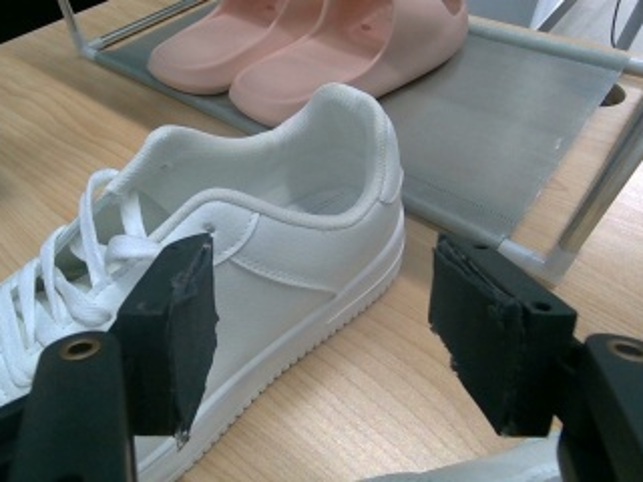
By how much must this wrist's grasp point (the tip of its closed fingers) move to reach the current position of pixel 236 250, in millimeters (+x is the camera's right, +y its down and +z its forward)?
(-30, -3, 41)

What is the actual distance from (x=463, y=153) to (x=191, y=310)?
0.283 meters

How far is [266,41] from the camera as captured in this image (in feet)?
1.265

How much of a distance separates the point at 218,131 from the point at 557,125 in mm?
261

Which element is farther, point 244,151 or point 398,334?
point 398,334

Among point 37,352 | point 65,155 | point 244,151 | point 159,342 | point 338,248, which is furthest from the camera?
point 65,155

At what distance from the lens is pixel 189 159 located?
0.186 meters

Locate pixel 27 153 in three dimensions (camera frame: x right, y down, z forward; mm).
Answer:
(-241, -72, 338)

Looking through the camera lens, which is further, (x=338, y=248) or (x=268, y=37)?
(x=268, y=37)

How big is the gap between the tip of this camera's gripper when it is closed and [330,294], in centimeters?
8.4

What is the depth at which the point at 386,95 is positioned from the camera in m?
0.374

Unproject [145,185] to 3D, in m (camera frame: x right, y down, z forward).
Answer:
(-0.073, -0.023, 0.176)

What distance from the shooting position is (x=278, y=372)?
20.7cm

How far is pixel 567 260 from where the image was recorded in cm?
23.8

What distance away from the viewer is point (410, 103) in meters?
0.364

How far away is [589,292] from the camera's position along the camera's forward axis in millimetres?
248

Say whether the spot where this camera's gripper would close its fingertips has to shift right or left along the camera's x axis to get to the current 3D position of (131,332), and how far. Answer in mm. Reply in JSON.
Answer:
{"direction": "left", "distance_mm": 30}

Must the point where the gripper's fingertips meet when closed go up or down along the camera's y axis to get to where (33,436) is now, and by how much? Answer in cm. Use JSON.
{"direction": "down", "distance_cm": 1.6}

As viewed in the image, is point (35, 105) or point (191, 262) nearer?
point (191, 262)

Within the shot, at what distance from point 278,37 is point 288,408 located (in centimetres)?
32.4

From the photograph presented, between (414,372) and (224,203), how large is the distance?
0.129 metres

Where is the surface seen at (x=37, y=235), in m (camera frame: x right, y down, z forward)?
(-0.191, -0.003, 0.278)

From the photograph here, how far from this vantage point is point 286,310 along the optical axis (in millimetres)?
180

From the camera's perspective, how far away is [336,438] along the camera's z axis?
0.197 metres

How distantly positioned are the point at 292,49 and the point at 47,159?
0.221m

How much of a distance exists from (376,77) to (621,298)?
0.225 m

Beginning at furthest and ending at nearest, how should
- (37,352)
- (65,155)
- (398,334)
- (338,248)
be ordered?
(65,155) > (398,334) > (338,248) > (37,352)
